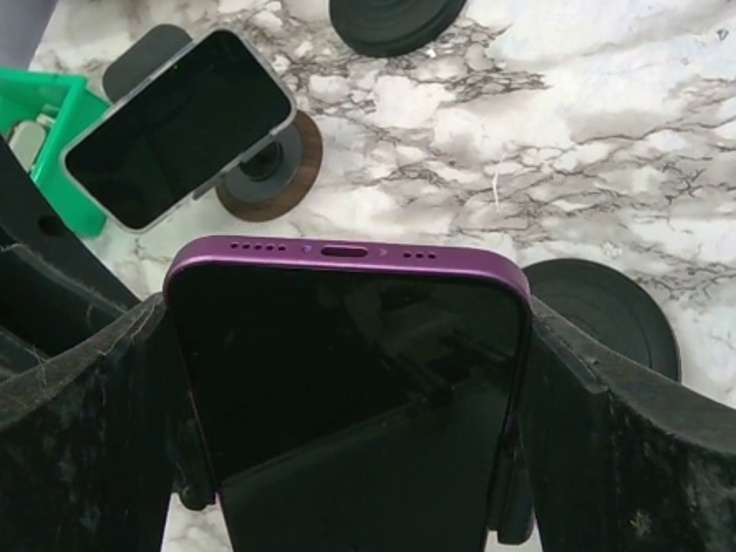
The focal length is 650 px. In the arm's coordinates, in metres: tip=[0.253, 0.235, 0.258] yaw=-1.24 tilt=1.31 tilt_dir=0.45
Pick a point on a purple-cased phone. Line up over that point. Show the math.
Purple-cased phone: at (284, 252)
Spot straight below the gripper: (350, 313)
Offset right in the image ≈ 0.005 m, ignoring height (the point only appears left of the landing spot because of the viewpoint)
Offset up in the image ≈ 0.002 m
Image right, in the arm's axes = (cos(yaw), sin(yaw)) = (cos(-1.24), sin(-1.24)) = (0.325, -0.946)
Image up, in the arm's axes = (-sin(yaw), cos(yaw)) = (0.946, 0.325)
Move = offset right · image right + offset up · image up = 0.005 · (0.325, -0.946) + 0.002 · (0.946, 0.325) = (0.004, -0.004) m
New position = tip + move = (0.253, 0.235) + (0.004, -0.004) = (0.257, 0.231) m
Length of the move = √(0.004² + (-0.004)²) = 0.006 m
Already lined up (within 0.02 m)? 0.006 < 0.02, so yes
